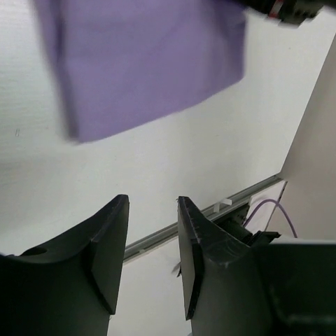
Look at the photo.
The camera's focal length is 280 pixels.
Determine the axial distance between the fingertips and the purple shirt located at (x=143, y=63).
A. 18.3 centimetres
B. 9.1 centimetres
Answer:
A
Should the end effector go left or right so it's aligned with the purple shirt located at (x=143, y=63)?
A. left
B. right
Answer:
A
